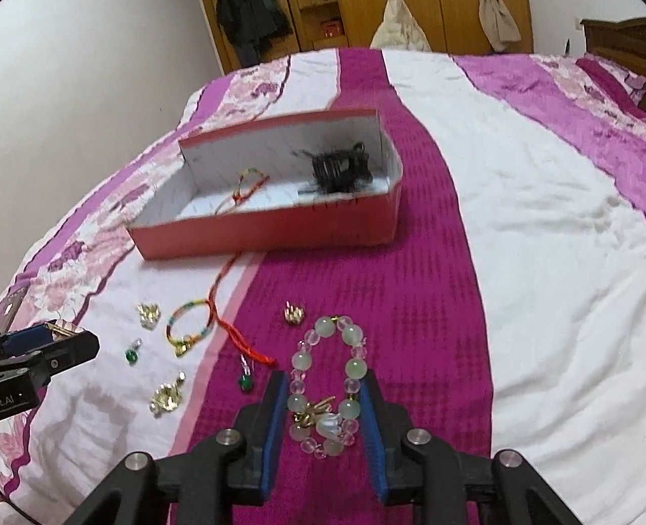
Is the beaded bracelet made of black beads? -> No, its beads are pale green and clear pink.
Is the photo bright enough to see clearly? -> Yes, the scene is evenly and brightly lit, though fine details are a little soft.
What's the distance between the gold brooch at <168, 397> and the point at <179, 181>? -> 12 inches
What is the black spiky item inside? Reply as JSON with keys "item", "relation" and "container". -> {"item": "black spiky item", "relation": "in", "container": "open box"}
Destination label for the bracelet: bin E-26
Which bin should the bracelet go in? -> The bracelet should go in bin E-26.
